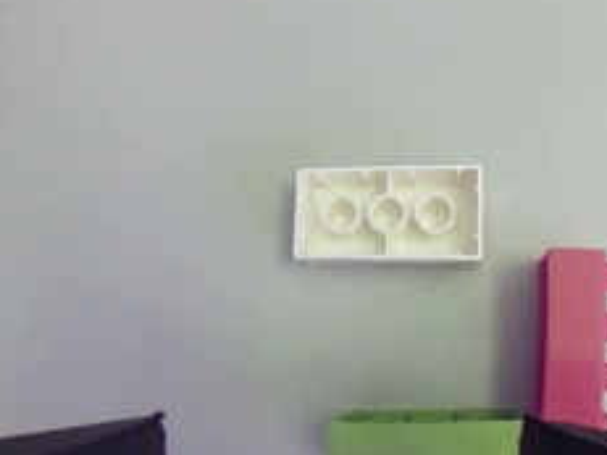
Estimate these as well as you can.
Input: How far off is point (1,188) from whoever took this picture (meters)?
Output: That's 0.284 meters.
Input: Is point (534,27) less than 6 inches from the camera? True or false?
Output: false
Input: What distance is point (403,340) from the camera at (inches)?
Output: Close to 8.3 inches.
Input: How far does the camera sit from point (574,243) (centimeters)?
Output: It's roughly 19.6 centimeters from the lens.
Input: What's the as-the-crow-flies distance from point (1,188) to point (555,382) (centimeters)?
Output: It's about 27.1 centimeters.
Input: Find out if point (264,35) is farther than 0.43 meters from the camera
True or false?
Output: false
